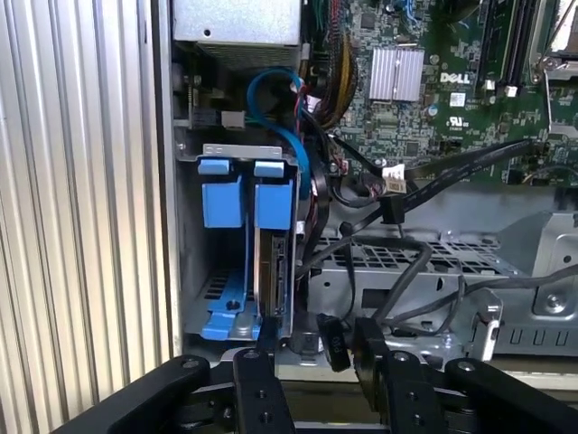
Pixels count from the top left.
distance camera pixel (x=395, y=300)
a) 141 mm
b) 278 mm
b
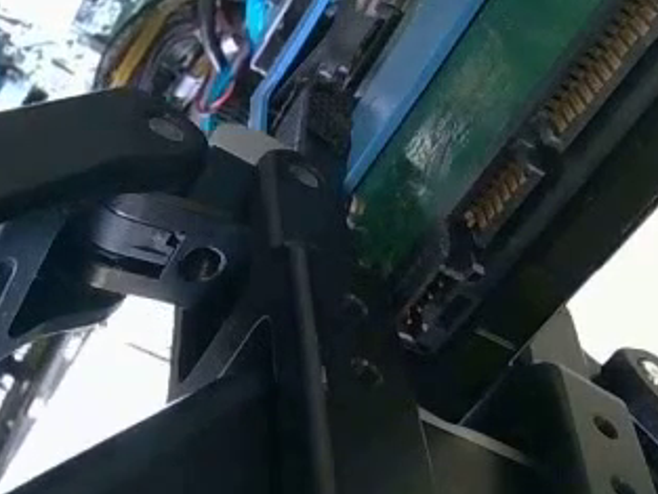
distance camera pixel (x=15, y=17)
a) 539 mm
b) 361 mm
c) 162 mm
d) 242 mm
b
